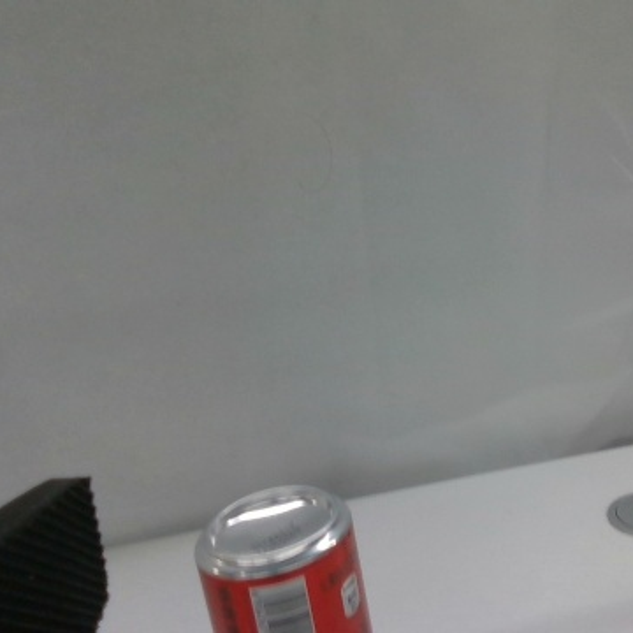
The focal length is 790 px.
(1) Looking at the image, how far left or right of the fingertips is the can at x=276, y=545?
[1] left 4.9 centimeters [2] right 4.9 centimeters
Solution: [1] left 4.9 centimeters
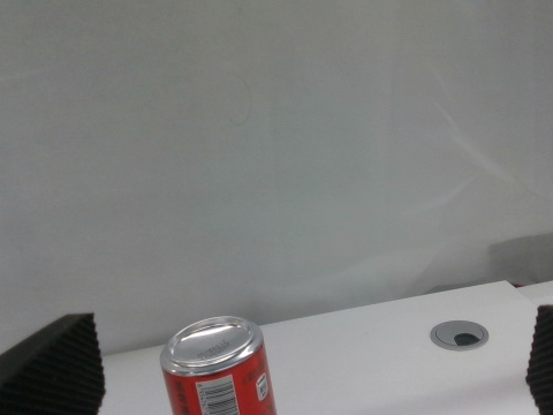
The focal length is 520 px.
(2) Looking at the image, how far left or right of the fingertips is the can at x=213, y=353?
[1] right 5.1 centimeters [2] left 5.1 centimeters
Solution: [2] left 5.1 centimeters
